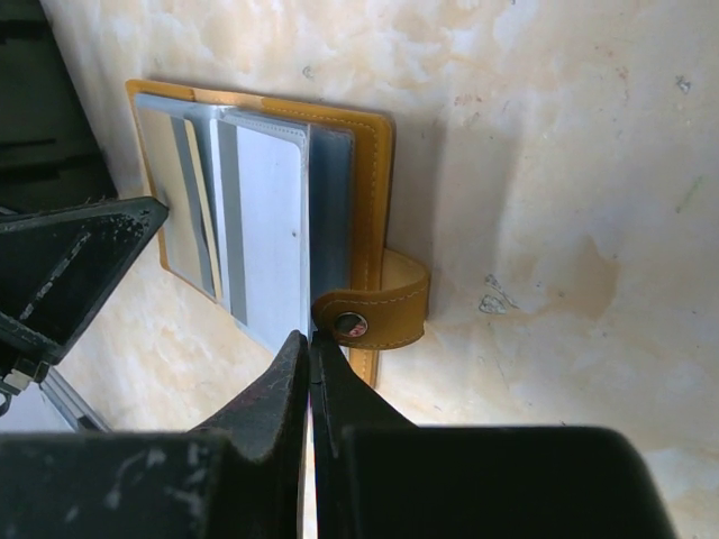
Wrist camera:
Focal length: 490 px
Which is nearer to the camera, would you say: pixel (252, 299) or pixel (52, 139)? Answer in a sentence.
Of the two, pixel (252, 299) and pixel (52, 139), the one nearest the camera is pixel (252, 299).
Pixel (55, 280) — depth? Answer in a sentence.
The distance from the camera to pixel (55, 280) comes out to 20.9 cm.
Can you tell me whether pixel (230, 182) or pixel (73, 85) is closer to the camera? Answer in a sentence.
The nearer to the camera, of pixel (230, 182) and pixel (73, 85), is pixel (230, 182).
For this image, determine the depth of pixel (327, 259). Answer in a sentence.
Pixel (327, 259) has a depth from the camera of 16.6 cm.
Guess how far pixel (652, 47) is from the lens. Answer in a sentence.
Pixel (652, 47) has a depth from the camera of 10.0 cm.
